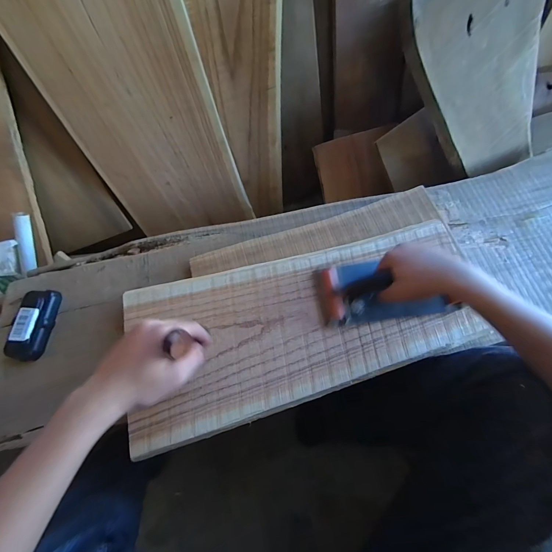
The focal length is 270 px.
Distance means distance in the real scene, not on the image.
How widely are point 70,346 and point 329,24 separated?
809 millimetres

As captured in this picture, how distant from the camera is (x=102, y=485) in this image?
0.37 metres

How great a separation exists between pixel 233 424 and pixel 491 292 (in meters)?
0.36

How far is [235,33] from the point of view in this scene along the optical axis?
506 millimetres

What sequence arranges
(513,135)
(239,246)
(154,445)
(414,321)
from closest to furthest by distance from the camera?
1. (154,445)
2. (414,321)
3. (239,246)
4. (513,135)

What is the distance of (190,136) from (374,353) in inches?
21.82

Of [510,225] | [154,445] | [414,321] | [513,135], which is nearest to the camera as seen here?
[154,445]

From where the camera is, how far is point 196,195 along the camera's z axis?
651 millimetres

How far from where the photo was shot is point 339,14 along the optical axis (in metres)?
0.55

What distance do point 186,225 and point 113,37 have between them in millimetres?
371

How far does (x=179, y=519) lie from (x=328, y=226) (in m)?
0.72

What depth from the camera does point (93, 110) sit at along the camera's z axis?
50.3 cm

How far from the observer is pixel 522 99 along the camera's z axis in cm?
55.8

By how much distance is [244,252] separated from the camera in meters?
0.48

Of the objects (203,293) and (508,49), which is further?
(508,49)

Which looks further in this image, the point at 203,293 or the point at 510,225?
the point at 510,225

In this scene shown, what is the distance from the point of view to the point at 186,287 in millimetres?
433

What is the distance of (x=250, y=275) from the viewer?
444 mm

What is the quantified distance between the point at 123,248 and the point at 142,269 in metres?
0.07

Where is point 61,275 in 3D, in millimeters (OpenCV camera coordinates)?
(-375, 0, 468)

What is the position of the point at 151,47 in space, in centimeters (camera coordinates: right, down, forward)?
(-21.6, -39.5, 46.2)

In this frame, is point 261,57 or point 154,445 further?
point 261,57

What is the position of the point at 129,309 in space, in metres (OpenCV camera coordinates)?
(-0.229, 0.053, 0.417)
